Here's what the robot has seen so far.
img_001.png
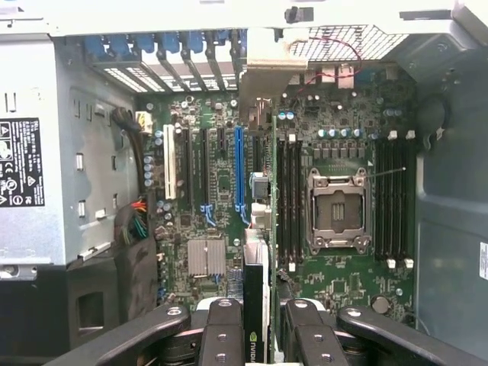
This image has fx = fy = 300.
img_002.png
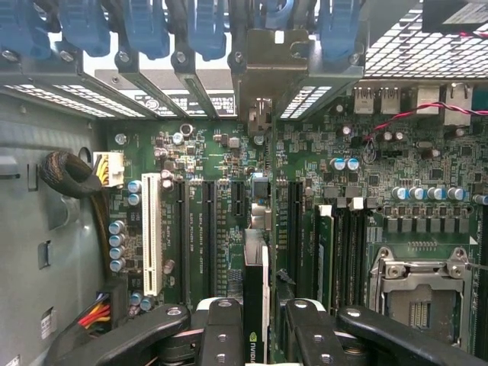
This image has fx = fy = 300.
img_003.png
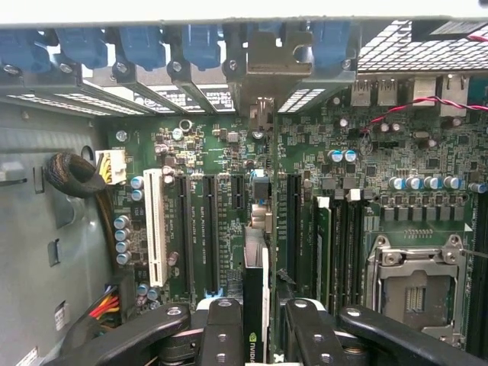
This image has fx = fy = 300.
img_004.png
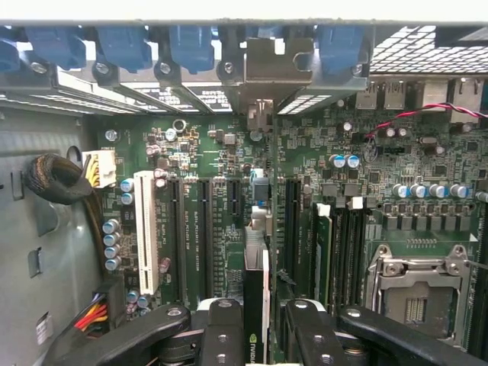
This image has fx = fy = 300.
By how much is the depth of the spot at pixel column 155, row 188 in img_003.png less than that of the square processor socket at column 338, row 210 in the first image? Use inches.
5.5 inches.

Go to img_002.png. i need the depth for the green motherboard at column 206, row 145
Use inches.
8.5 inches.

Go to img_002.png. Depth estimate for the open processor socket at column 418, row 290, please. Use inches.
8.7 inches.

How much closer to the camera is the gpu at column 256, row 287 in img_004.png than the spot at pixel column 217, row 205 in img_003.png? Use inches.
3.7 inches.

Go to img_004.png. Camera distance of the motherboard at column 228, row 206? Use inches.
8.3 inches.

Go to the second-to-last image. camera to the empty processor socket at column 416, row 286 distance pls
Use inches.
9.0 inches.

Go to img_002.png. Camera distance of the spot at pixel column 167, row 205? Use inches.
8.6 inches.

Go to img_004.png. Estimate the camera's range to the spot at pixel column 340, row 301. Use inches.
8.7 inches.

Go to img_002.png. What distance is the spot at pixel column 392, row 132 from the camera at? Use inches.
8.1 inches.

